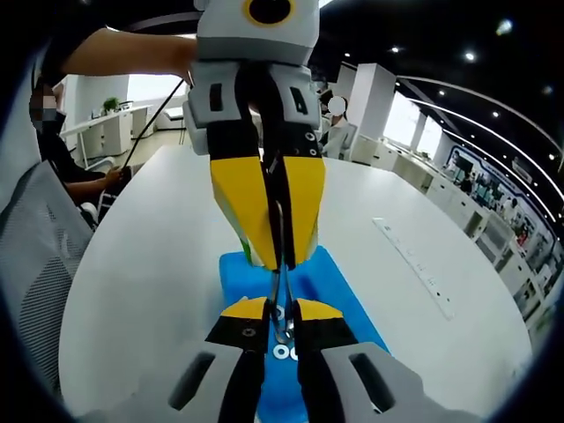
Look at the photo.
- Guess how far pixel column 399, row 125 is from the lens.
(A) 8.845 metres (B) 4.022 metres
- (B) 4.022 metres
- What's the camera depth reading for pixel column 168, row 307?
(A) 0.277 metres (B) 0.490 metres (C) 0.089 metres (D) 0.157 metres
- (D) 0.157 metres
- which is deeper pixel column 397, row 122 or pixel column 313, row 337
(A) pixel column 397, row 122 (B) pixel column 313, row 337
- (A) pixel column 397, row 122
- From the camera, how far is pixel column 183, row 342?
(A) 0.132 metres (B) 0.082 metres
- (A) 0.132 metres
